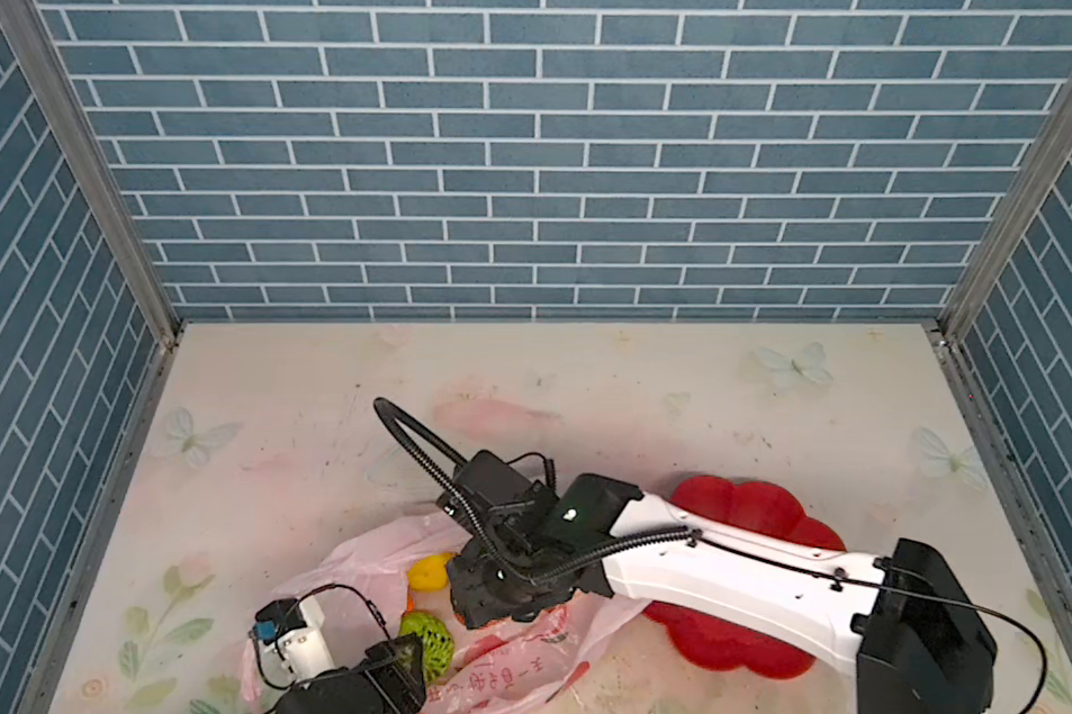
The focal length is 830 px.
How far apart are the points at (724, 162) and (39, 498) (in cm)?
91.9
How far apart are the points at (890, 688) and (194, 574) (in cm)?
79.2
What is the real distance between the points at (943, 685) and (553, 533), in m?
0.262
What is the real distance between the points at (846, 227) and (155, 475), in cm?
98.3
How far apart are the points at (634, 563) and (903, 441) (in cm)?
69.4
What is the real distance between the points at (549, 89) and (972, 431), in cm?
74.3
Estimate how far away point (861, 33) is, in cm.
93.1
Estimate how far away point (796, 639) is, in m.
0.516
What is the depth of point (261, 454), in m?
1.088
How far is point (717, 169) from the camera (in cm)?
106.8
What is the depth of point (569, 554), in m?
0.583
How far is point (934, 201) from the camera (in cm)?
111.6
